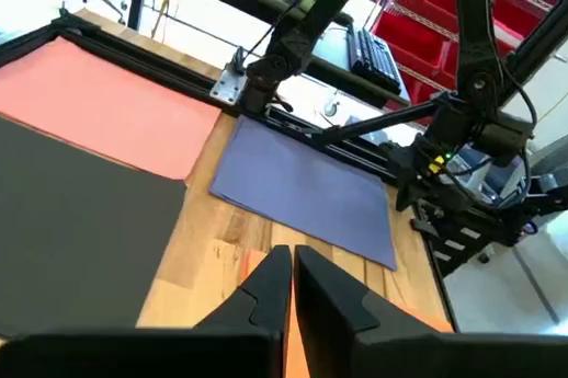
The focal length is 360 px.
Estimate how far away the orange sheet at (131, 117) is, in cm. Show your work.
Actual span ≈ 30.5 cm
Opposite edges: (6, 66), (201, 146)
Span in the image = √((201 − 6)² + (146 − 66)²) = 211 px
Distance from the camera = focal length × actual span / span in the image = 360 × 30.5 / 211 = 52.0 cm
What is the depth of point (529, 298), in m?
2.198
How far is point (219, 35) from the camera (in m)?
2.680
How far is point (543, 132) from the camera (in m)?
2.695
